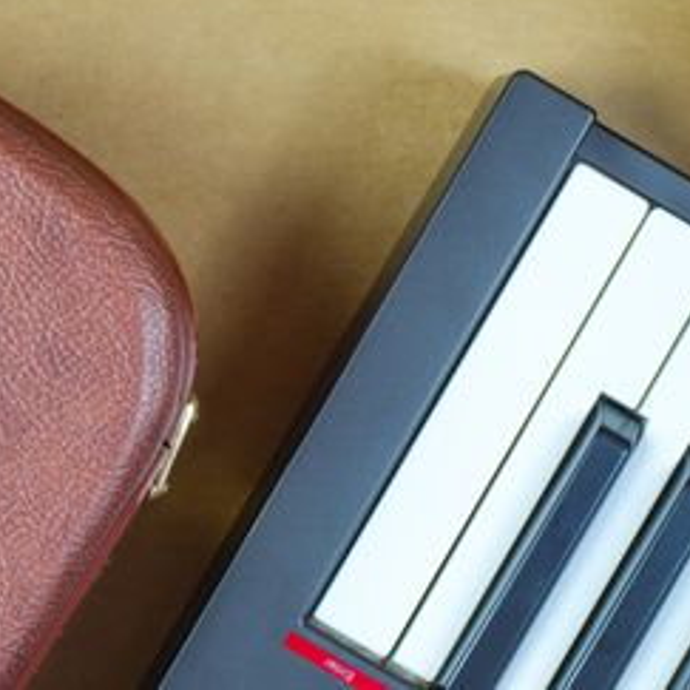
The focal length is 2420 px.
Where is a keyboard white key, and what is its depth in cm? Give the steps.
Position in the image: (481, 410)
Endpoints: (345, 637), (611, 183)
Size in pixels = sqrt((611 - 345)**2 + (637 - 183)**2) = 526 px
Physical size ~ 12.9 cm
Distance = focal length * physical size / size in pixels = 2420 * 12.9 / 526 = 59.3 cm
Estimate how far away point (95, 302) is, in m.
0.600
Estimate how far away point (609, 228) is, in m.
0.593
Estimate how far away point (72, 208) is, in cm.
60.1
